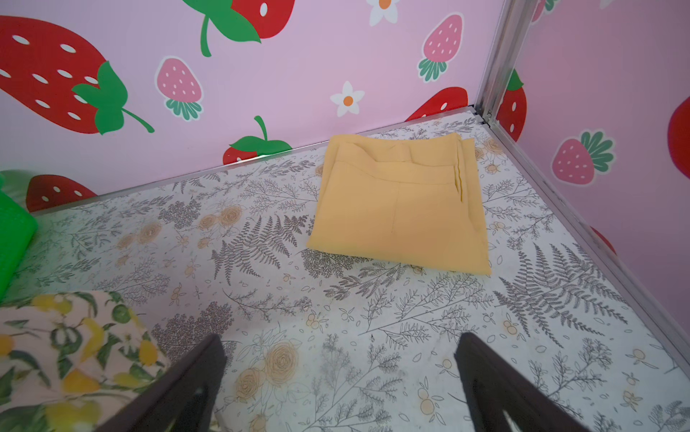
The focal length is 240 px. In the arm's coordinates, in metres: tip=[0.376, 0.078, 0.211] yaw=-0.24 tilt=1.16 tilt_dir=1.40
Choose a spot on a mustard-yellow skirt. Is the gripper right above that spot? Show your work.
Mustard-yellow skirt: at (399, 201)
Going straight down, the gripper lands at: (372, 398)
Error right in the image: about 0.056 m
Error up in the image: about 0.217 m
Image right, in the arm's axes = (cos(yaw), sin(yaw)) = (cos(-0.24), sin(-0.24)) = (0.971, -0.238)
Image up, in the arm's axes = (-sin(yaw), cos(yaw)) = (0.238, 0.971)
Move = error right * image right + error up * image up = 0.056 * (0.971, -0.238) + 0.217 * (0.238, 0.971) = (0.106, 0.197) m
Target = tip + move = (0.376, 0.078) + (0.106, 0.197) = (0.482, 0.275) m
Length of the move = sqrt(0.106^2 + 0.197^2) = 0.224 m
Lined up (within 0.02 m)? 0.224 >= 0.02, so no
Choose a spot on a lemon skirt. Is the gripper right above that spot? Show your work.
Lemon skirt: at (67, 356)
Going straight down, the gripper lands at: (372, 398)
Error right in the image: about -0.170 m
Error up in the image: about 0.007 m
Image right, in the arm's axes = (cos(yaw), sin(yaw)) = (cos(-0.24), sin(-0.24)) = (0.971, -0.238)
Image up, in the arm's axes = (-sin(yaw), cos(yaw)) = (0.238, 0.971)
Move = error right * image right + error up * image up = -0.170 * (0.971, -0.238) + 0.007 * (0.238, 0.971) = (-0.163, 0.047) m
Target = tip + move = (0.376, 0.078) + (-0.163, 0.047) = (0.213, 0.125) m
Length of the move = sqrt((-0.163)^2 + 0.047^2) = 0.170 m
Lined up (within 0.02 m)? 0.170 >= 0.02, so no
